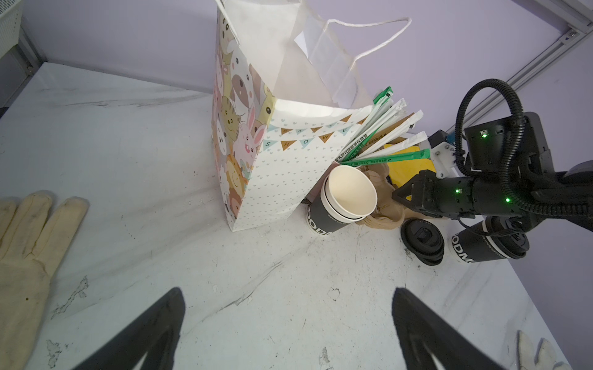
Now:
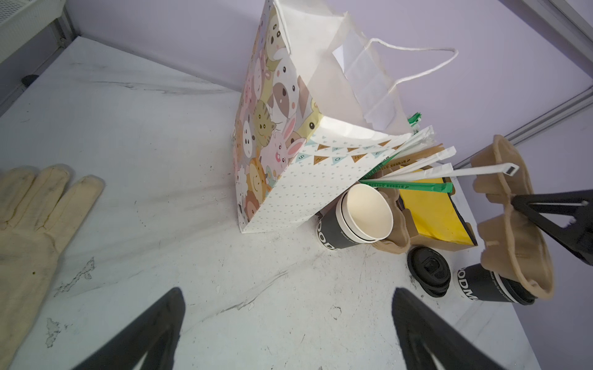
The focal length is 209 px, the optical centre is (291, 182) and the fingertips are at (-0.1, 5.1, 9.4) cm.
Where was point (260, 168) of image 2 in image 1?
[236, 163]
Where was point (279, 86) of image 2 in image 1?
[236, 78]
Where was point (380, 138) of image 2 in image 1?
[339, 114]
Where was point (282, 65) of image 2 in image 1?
[235, 57]
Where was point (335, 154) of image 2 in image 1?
[302, 137]
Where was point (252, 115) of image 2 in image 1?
[220, 112]
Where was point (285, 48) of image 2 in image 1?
[234, 40]
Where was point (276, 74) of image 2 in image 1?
[232, 67]
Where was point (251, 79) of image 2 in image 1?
[215, 77]
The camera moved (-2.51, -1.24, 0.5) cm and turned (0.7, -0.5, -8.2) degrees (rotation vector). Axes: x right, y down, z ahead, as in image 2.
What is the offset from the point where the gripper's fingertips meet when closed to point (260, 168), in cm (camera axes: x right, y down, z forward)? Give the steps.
Same point in image 1: (236, 163)
Lens distortion: small
Corrected for the turn = (236, 163) rotated by (-0.7, 0.5, 8.2) degrees = (241, 158)
Parallax in x = 241 - 260 = -19 px
Pixels from centre = 241 - 291 = -50 px
Depth = (focal length * move right - pixels from centre * move ahead) / parallax = (209 * (-2.51) - (-50) * 0.5) / (-19) = (-524.59 - (-25)) / (-19) = -499.59 / (-19) = 26.3 cm
Right of the camera: about -3.8 cm
Down from the camera: about -1.6 cm
From the fingertips = (right, down, depth) - fingertips = (-3.8, -1.6, 26.3) - (-0.1, 5.1, 9.4) = (-3.7, -6.7, 16.9) cm
Between the fingers? no
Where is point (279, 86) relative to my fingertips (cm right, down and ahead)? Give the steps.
Same point in image 1: (236, 78)
Lens distortion: small
Corrected for the turn = (236, 78) rotated by (-0.7, 0.5, 8.2) degrees = (253, 75)
Parallax in x = 253 - 279 = -26 px
Pixels from centre = 253 - 291 = -38 px
Depth = (focal length * move right - pixels from centre * move ahead) / parallax = (209 * (-2.51) - (-38) * 0.5) / (-26) = (-524.59 - (-19)) / (-26) = -505.59 / (-26) = 19.4 cm
Right of the camera: about -1.1 cm
Down from the camera: about -8.4 cm
From the fingertips = (right, down, depth) - fingertips = (-1.1, -8.4, 19.4) - (-0.1, 5.1, 9.4) = (-1.0, -13.5, 10.0) cm
Between the fingers? no
